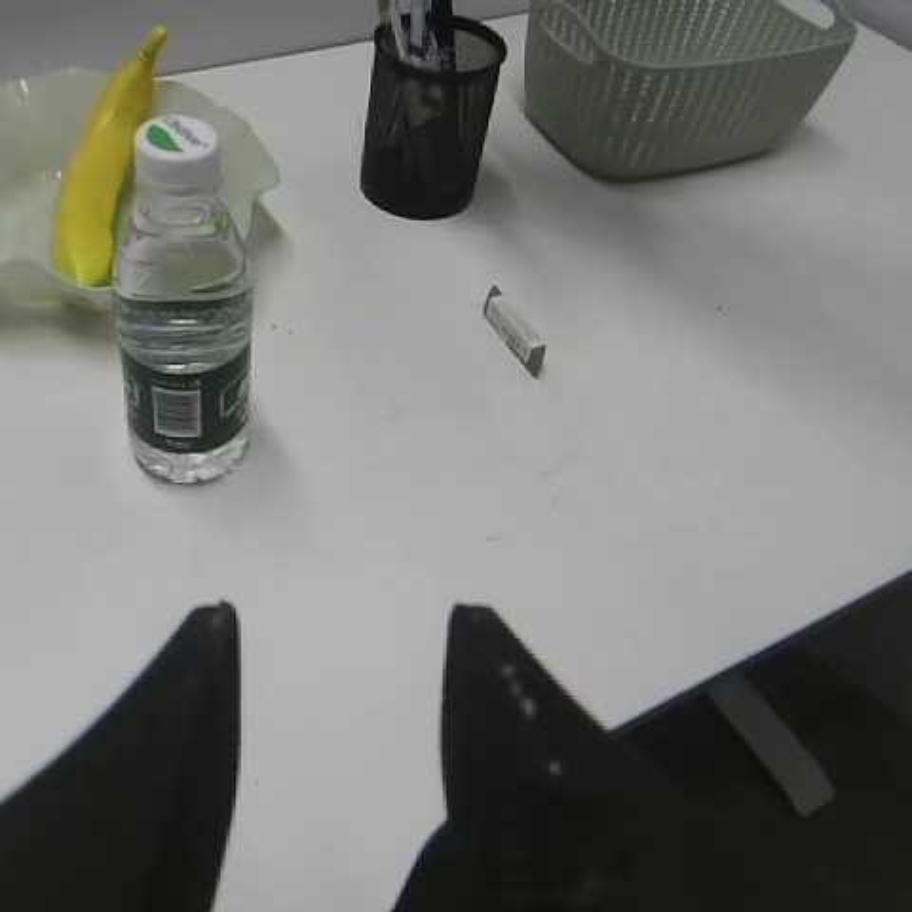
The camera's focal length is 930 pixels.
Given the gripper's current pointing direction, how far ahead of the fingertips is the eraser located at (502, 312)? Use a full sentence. Measured along the approach axis, the fingertips are short of the eraser located at (502, 312) by 0.423 metres.
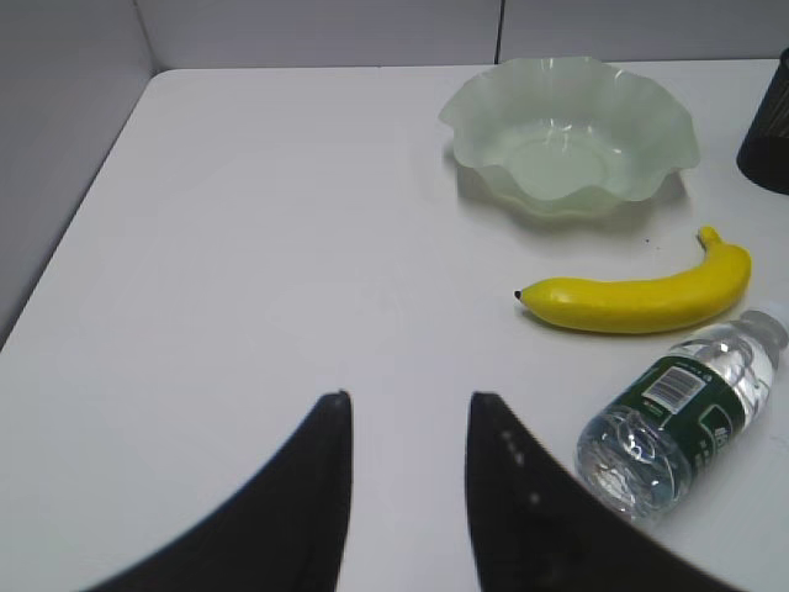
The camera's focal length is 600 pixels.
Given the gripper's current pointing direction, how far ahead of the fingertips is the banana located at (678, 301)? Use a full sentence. Measured along the approach axis, the fingertips are short of the banana located at (678, 301) by 0.281 metres.
